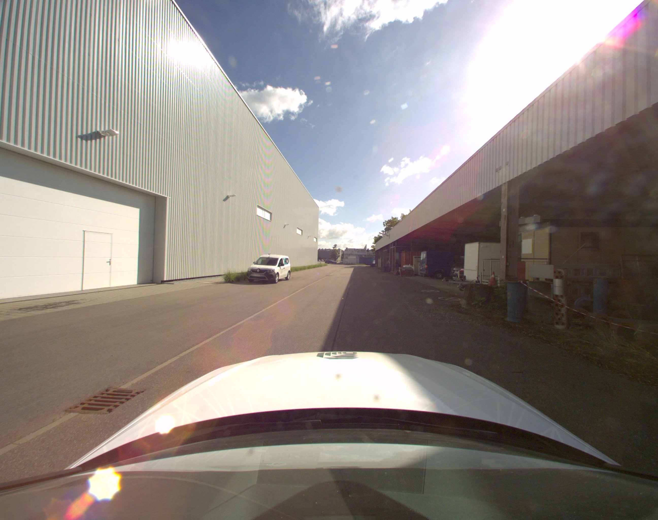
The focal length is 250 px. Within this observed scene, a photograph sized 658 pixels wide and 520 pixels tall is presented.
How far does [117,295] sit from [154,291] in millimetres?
1408

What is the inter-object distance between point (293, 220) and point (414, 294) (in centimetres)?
2947

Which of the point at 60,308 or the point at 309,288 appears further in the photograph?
the point at 309,288

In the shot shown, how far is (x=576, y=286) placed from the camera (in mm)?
6138

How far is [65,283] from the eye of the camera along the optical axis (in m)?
8.87

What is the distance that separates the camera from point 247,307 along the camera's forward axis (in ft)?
27.0

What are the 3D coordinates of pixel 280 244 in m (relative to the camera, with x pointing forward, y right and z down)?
(31.31, -6.80, -1.79)

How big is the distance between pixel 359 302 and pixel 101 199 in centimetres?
1119

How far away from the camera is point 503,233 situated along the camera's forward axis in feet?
25.1

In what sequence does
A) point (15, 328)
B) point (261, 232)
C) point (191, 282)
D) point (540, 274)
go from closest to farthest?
point (15, 328) → point (540, 274) → point (191, 282) → point (261, 232)

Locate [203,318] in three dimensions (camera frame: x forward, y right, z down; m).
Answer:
(6.49, -3.44, 1.55)

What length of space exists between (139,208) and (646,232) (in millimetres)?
20007

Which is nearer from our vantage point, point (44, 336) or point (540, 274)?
point (44, 336)

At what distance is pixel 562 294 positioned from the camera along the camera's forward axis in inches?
243

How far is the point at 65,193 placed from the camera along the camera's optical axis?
8.78 metres

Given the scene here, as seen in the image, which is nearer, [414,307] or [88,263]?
[414,307]

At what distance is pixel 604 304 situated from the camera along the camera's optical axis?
568cm

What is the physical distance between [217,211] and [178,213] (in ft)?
12.7

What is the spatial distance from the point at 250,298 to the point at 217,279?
25.1 ft

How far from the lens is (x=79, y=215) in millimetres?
9256

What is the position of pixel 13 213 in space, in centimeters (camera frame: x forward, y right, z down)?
(751, -976, -135)

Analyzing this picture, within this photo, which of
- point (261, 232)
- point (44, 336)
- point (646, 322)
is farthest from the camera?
point (261, 232)

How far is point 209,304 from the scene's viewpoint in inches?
327
